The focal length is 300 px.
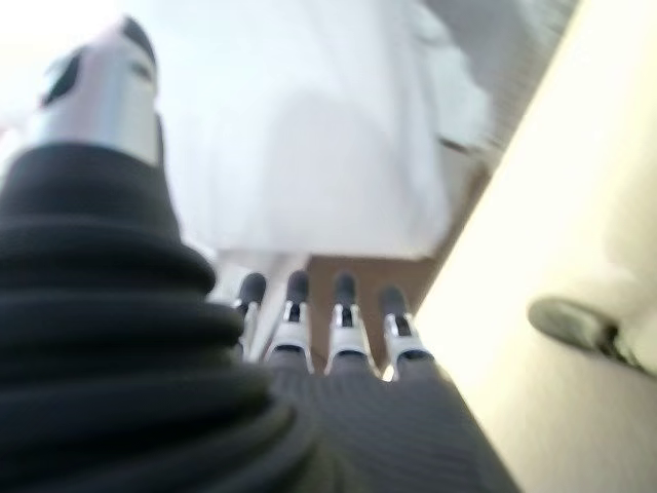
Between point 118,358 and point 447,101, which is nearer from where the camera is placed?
point 118,358

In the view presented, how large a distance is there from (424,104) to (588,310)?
425 millimetres

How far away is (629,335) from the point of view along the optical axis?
429 mm

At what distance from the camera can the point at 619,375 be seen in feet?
1.401

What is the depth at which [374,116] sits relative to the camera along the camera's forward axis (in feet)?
0.950

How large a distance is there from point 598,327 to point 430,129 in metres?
0.418

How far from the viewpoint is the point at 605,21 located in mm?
341

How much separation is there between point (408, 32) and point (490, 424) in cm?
57.2

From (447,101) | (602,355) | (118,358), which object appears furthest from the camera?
(602,355)

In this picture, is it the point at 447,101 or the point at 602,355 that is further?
the point at 602,355

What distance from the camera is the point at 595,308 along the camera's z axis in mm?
455

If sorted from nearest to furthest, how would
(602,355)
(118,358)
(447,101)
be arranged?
(118,358) → (447,101) → (602,355)

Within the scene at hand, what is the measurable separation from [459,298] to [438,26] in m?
0.429

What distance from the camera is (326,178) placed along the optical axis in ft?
1.012

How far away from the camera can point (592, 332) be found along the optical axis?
0.451 m

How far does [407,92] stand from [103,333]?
0.310 meters

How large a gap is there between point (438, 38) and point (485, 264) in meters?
0.388

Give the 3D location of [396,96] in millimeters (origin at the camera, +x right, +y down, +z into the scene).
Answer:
(86, -138, 285)

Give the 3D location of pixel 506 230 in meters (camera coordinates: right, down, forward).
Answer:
(0.345, -0.026, 0.526)

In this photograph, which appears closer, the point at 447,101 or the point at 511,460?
the point at 447,101

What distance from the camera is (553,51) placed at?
33.2 centimetres

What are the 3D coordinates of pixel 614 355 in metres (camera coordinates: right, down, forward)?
(0.446, 0.159, 0.434)

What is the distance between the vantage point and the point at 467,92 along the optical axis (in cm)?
29.4
